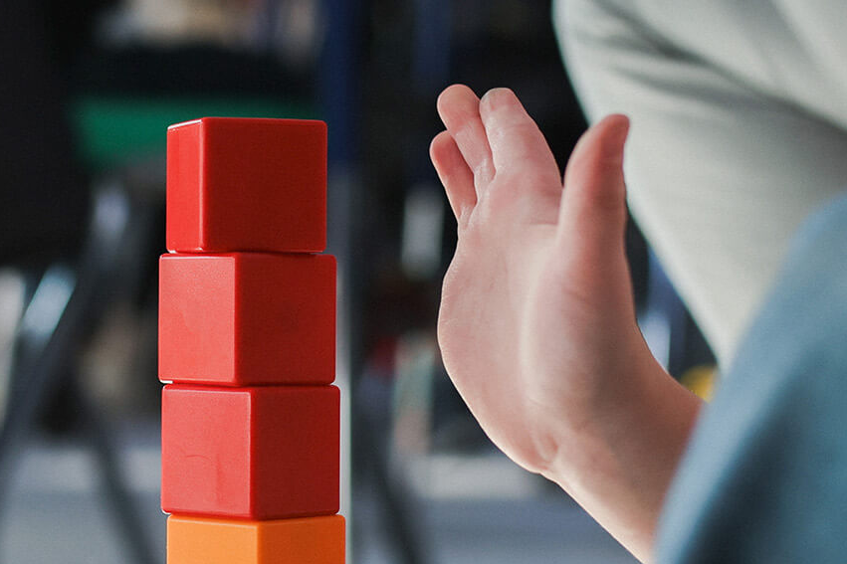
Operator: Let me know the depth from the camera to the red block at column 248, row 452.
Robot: roughly 42.3 cm
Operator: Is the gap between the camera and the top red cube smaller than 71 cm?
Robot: yes
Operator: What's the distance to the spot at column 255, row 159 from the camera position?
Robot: roughly 42.5 cm
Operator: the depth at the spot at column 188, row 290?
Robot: roughly 43.0 cm
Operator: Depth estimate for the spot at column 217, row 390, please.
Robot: roughly 42.7 cm
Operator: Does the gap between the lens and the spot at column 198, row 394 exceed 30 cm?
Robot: yes
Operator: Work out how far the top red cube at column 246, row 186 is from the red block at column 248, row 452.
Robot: roughly 4.7 cm
